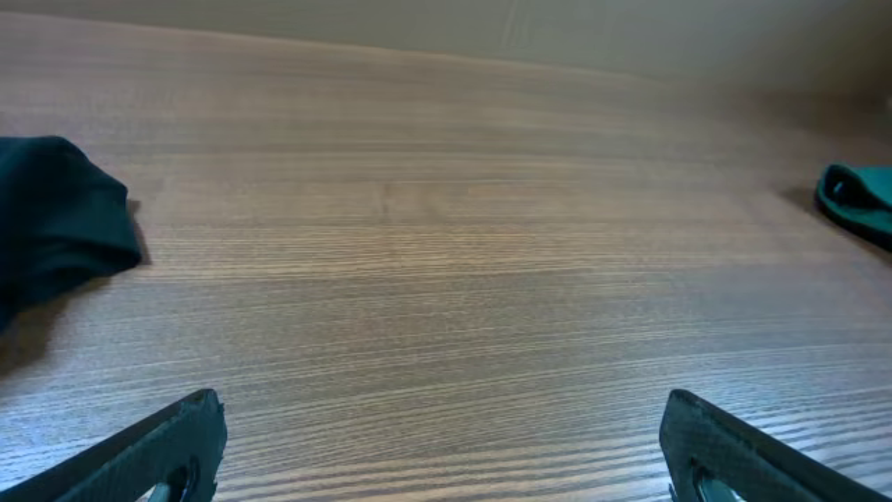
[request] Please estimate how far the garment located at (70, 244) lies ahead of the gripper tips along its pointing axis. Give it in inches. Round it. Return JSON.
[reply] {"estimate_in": 6}
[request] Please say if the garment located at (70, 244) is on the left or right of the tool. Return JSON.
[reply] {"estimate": "left"}
